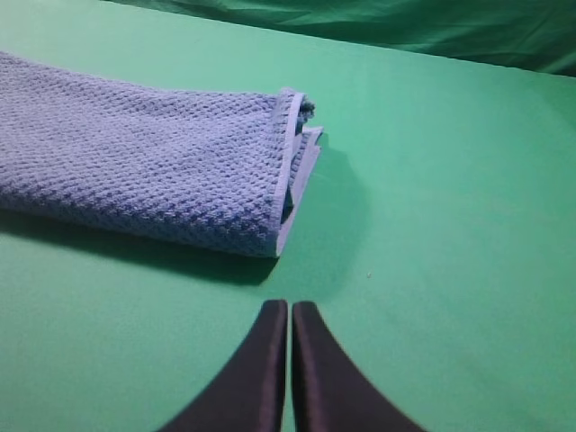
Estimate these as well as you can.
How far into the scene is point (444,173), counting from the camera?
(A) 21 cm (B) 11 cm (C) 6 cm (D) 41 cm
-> (D) 41 cm
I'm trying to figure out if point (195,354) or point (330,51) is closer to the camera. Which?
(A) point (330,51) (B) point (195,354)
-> (B) point (195,354)
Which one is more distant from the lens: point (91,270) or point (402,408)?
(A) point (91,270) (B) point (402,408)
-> (A) point (91,270)
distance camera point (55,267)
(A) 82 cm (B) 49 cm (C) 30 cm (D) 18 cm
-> (C) 30 cm
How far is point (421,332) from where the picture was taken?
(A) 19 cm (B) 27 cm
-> (B) 27 cm
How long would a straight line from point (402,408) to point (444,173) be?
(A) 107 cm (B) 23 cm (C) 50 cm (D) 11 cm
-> (B) 23 cm
